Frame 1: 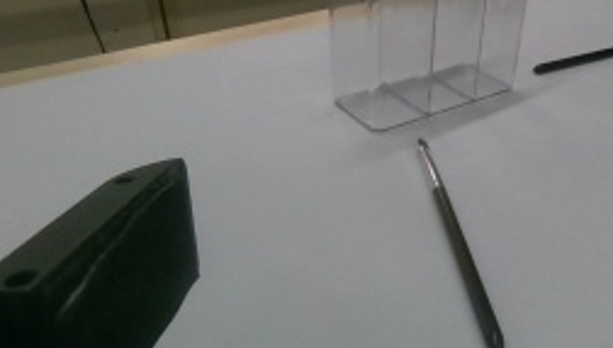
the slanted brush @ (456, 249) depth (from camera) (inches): 9.4
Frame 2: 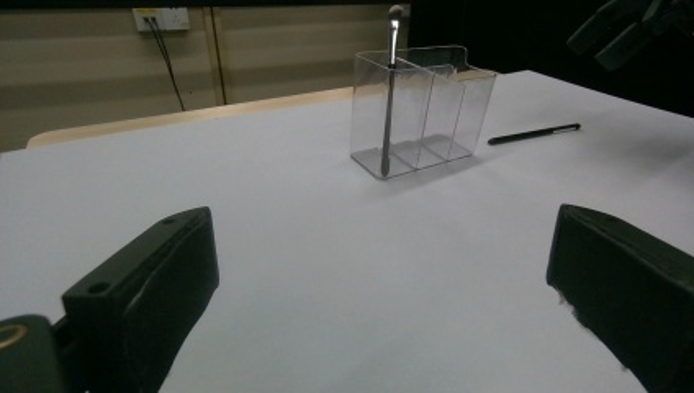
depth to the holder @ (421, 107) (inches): 12.0
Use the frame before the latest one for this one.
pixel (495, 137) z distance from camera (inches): 12.7
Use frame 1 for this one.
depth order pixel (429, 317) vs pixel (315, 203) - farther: pixel (315, 203)
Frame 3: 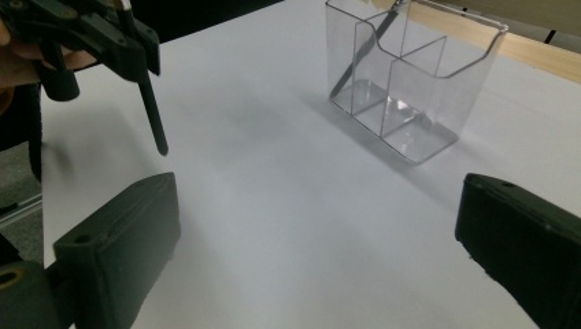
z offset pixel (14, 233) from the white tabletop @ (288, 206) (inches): 36.0
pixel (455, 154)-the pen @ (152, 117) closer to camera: pen @ (152, 117)
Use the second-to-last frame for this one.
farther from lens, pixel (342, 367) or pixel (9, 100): pixel (9, 100)
